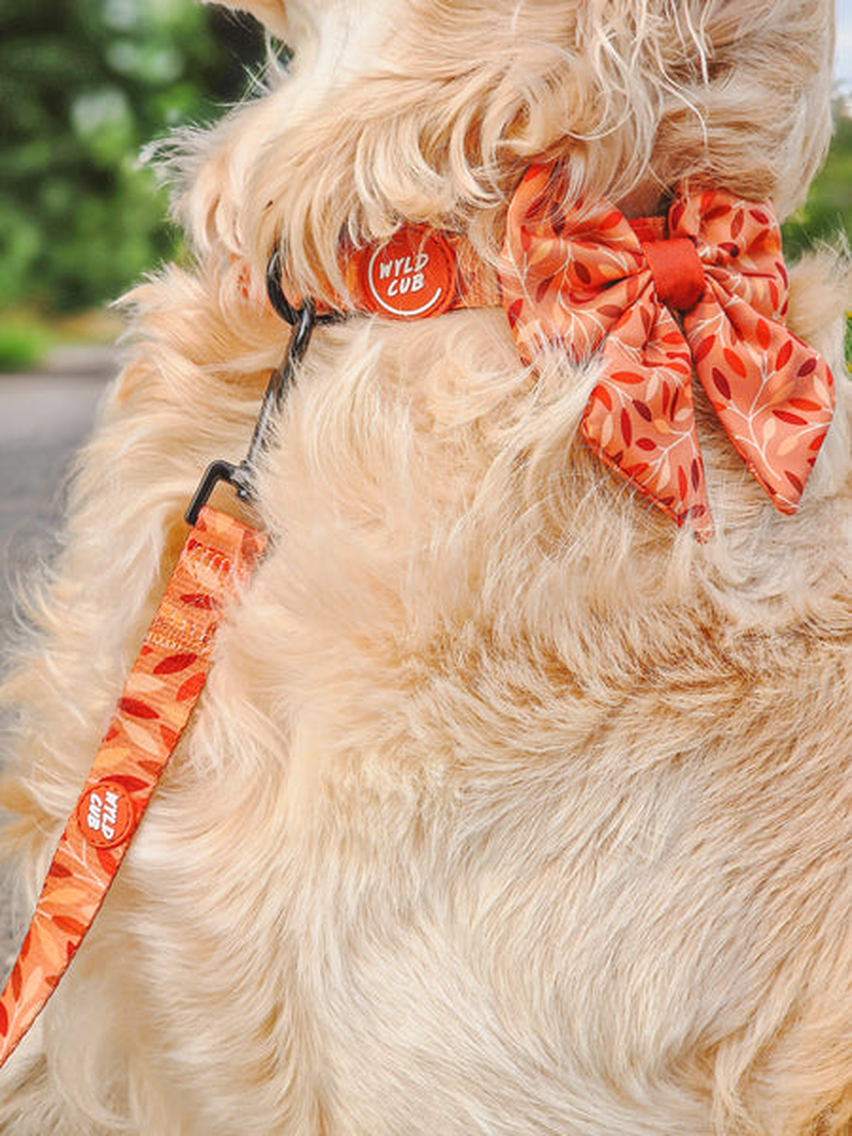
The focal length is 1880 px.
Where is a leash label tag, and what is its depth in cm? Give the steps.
Pixel: (106, 815)
Edges: (103, 847), (108, 781)
Span in pixels = sqrt((108 - 103)^2 + (847 - 781)^2) = 66 px
Physical span: about 2.0 cm
Depth = focal length * physical span / span in pixels = 1880 * 2.0 / 66 = 57.0 cm
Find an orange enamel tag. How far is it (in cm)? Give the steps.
Pixel: (409, 275)
Edges: (362, 288), (455, 260)
Span in pixels = sqrt((455 - 362)^2 + (288 - 260)^2) = 97 px
Physical span: about 3.0 cm
Depth = focal length * physical span / span in pixels = 1880 * 3.0 / 97 = 58.1 cm
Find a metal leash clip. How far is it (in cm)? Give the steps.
Pixel: (269, 398)
Edges: (194, 523), (307, 300)
Span in pixels = sqrt((307 - 194)^2 + (523 - 300)^2) = 250 px
Physical span: about 7.9 cm
Depth = focal length * physical span / span in pixels = 1880 * 7.9 / 250 = 59.4 cm
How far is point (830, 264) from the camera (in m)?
0.617
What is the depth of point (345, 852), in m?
0.546
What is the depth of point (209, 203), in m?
0.627
